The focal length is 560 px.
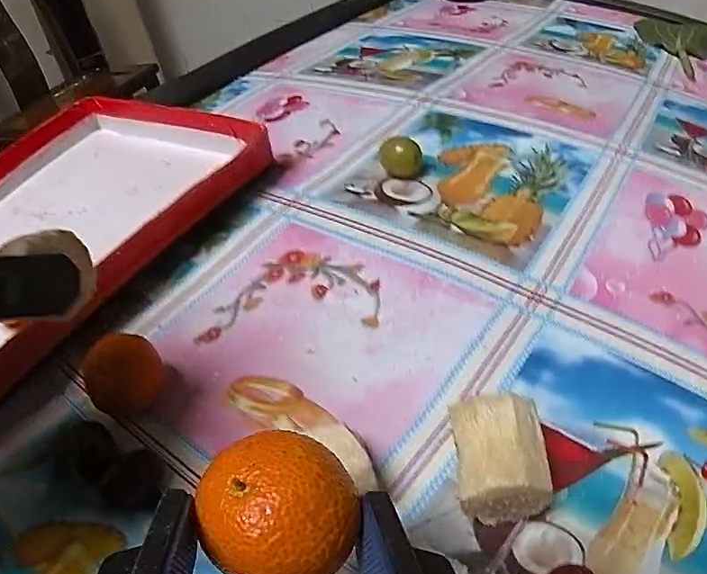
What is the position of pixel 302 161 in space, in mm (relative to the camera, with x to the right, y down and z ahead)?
(-31, -81, 350)

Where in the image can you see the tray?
[168,204]

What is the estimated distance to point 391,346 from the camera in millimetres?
229

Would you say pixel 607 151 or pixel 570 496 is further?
pixel 607 151

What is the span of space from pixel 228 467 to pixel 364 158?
0.266 meters

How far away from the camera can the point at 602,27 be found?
1.682ft

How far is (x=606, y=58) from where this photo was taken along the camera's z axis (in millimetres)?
448

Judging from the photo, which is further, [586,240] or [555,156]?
[555,156]

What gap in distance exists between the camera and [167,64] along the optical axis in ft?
6.951

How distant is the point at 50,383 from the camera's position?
0.232m

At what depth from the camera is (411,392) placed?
211mm

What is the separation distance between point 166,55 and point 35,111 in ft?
2.608

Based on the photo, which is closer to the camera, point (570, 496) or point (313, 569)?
point (313, 569)

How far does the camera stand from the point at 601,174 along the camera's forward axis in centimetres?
30.6

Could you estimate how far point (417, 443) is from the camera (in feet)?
0.635

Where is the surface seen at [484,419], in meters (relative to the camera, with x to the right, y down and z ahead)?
(0.042, 0.040, 0.167)

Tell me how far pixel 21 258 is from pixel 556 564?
0.626 feet

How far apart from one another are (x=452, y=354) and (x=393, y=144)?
14.4 cm
